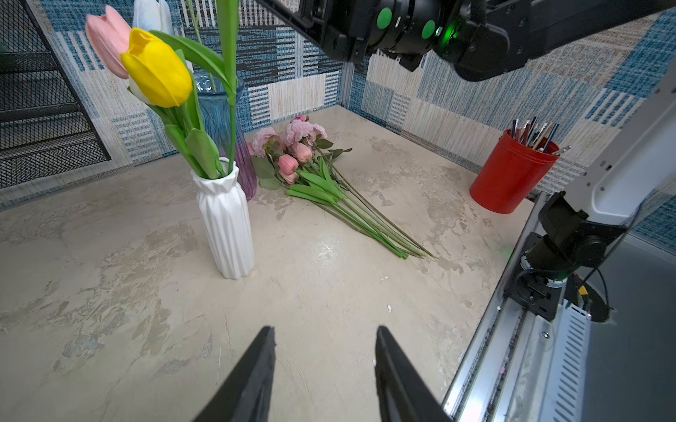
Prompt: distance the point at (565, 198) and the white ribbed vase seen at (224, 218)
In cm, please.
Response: 50.9 cm.

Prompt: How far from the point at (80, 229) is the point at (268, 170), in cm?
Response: 35.4 cm.

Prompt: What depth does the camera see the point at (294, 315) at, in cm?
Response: 35.0 cm.

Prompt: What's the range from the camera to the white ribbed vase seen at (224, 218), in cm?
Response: 29.5 cm.

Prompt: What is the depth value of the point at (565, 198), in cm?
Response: 37.1 cm.

